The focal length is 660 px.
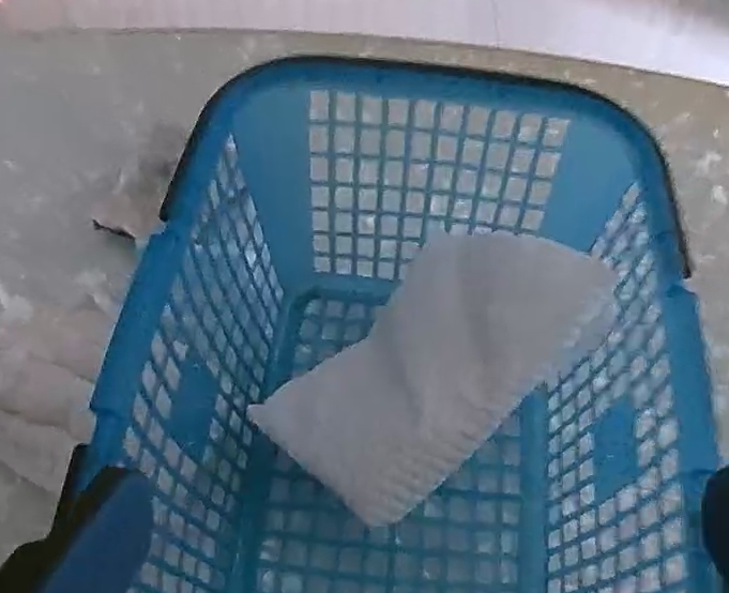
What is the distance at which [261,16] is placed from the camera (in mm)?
1215

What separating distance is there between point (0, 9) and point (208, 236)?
4.824ft

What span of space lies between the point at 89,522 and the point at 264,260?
207mm

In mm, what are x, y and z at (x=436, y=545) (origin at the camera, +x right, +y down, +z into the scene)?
(29, 106, 264)

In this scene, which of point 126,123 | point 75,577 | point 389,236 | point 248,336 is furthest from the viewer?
point 126,123

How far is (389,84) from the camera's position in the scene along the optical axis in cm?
25.2

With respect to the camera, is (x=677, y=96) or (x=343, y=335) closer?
(x=343, y=335)

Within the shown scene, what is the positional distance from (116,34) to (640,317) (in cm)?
46.3

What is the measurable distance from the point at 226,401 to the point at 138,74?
30.9cm

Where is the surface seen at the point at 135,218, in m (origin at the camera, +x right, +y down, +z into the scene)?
(-0.133, -0.044, 0.362)

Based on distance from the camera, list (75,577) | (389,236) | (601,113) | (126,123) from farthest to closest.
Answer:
(126,123)
(389,236)
(601,113)
(75,577)

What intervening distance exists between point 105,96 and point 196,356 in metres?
0.30

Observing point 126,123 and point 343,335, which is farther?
point 126,123

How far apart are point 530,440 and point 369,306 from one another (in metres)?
0.10

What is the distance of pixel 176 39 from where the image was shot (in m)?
0.48

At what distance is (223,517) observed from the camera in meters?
0.25

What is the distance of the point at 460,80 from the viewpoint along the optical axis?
0.25m

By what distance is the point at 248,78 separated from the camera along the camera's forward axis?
24.4 cm

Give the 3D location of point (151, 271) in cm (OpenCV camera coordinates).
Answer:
(-6.6, -0.7, 19.6)

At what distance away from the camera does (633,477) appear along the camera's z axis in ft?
0.65

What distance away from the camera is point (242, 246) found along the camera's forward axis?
0.26 metres

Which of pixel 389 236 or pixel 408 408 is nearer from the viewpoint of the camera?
pixel 408 408

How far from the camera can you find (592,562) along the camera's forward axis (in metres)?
0.21
